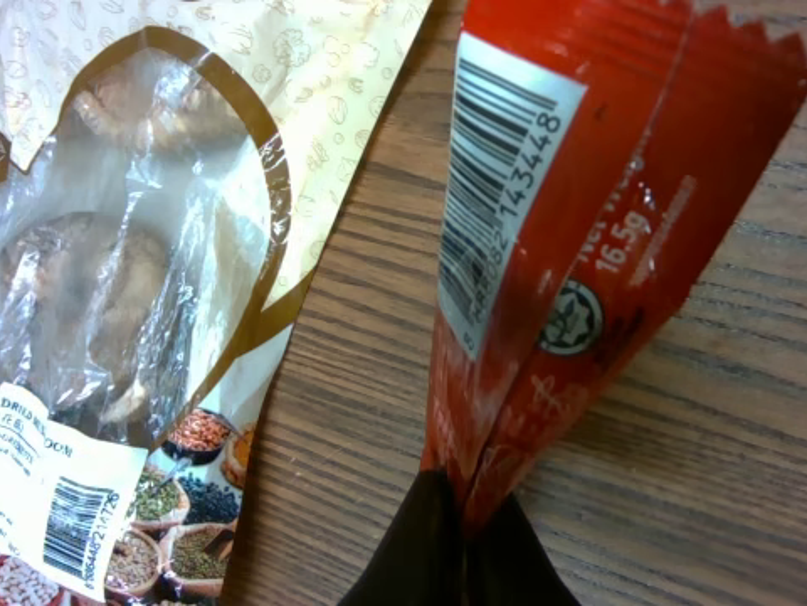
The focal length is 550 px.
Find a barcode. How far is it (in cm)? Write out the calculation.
Position in the image: (79, 499)
Edge pixels: (61, 569), (85, 486)
Size in the image = sqrt((85 - 61)^2 + (569 - 486)^2) = 86 px
Physical size: about 2.1 cm
Distance from the camera = focal length * physical size / size in the image = 550 * 2.1 / 86 = 13.4 cm
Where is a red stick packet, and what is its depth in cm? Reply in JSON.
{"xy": [666, 90], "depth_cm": 5.0}
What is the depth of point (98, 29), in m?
0.129
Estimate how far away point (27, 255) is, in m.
0.139
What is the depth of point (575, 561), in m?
0.127
